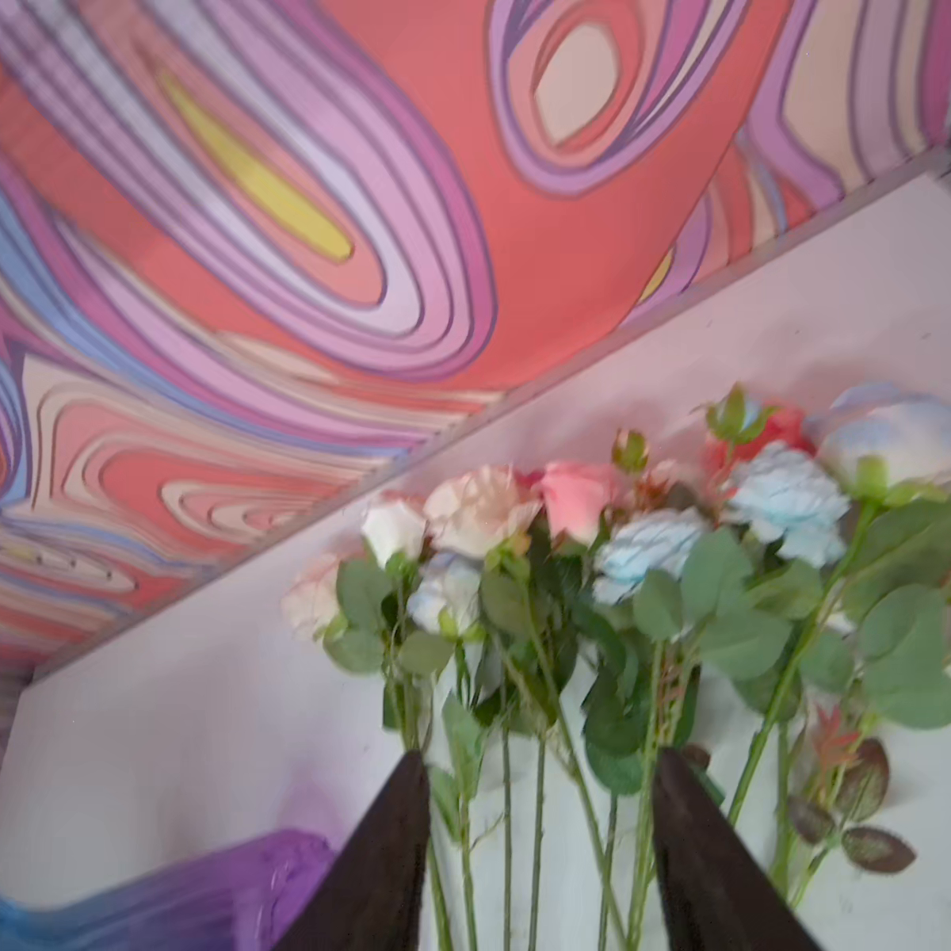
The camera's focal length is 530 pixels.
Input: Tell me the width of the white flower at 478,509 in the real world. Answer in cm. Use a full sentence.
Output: The width across the white flower at 478,509 works out to 6.9 centimeters.
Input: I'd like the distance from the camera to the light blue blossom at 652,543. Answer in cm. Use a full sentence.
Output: The distance from the camera to the light blue blossom at 652,543 is 28.0 centimeters.
